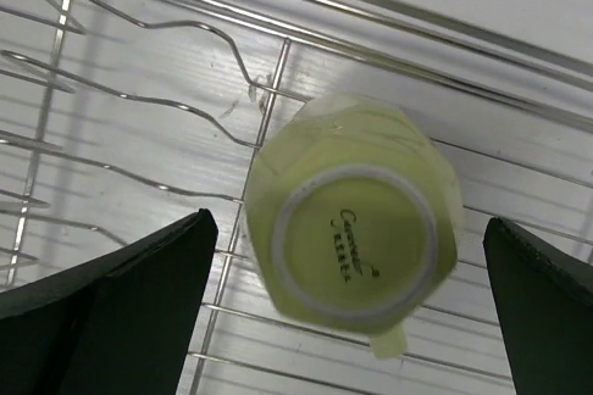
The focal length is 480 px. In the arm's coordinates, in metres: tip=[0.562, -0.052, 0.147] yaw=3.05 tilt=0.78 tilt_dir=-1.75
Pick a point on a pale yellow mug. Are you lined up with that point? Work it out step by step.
Pale yellow mug: at (352, 240)
Spot straight below the gripper: (348, 225)
Error right in the picture ≈ 0.001 m
Error up in the picture ≈ -0.002 m
Picture right, in the arm's axes = (cos(yaw), sin(yaw)) = (cos(3.05), sin(3.05)) = (-0.996, 0.091)
Picture up, in the arm's axes = (-sin(yaw), cos(yaw)) = (-0.091, -0.996)
Move = error right × picture right + error up × picture up = 0.001 × (-0.996, 0.091) + (-0.002) × (-0.091, -0.996) = (-0.001, 0.002) m
Goal = tip + move = (0.562, -0.052) + (-0.001, 0.002) = (0.561, -0.050) m
Length of the move = √((-0.001)² + 0.002²) = 0.002 m
Lined up (within 0.02 m)? 0.002 < 0.02, so yes
